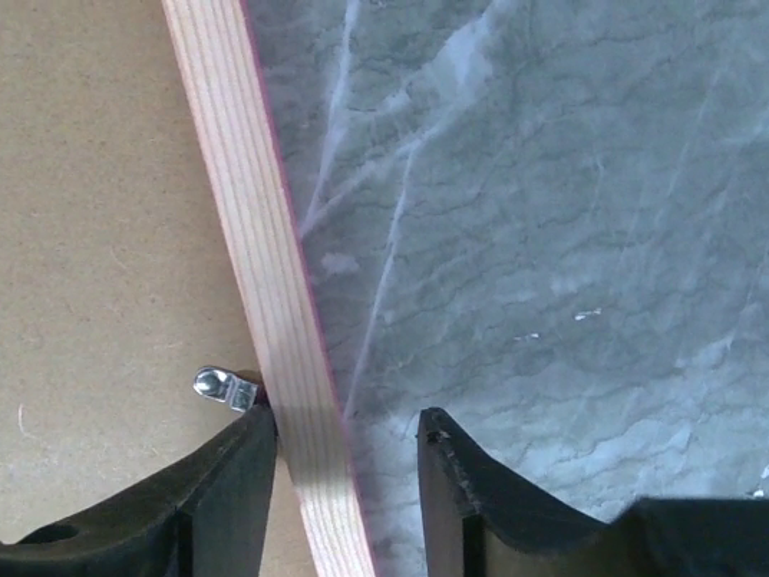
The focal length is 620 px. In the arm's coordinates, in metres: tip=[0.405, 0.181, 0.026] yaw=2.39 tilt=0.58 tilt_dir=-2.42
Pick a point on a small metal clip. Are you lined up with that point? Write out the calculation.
Small metal clip: at (223, 386)
Where the gripper would land: (347, 419)
Error right in the image ≈ -0.030 m
Error up in the image ≈ 0.007 m
Image right, in the arm's axes = (cos(yaw), sin(yaw)) = (cos(2.39), sin(2.39)) = (-0.731, 0.683)
Image up, in the arm's axes = (-sin(yaw), cos(yaw)) = (-0.683, -0.731)
Move = error right × image right + error up × image up = -0.030 × (-0.731, 0.683) + 0.007 × (-0.683, -0.731) = (0.017, -0.026) m
New position = tip + move = (0.405, 0.181) + (0.017, -0.026) = (0.422, 0.155) m
Distance to move = √(0.017² + (-0.026)²) = 0.031 m
Lined up (within 0.02 m)? 0.031 ≥ 0.02, so no
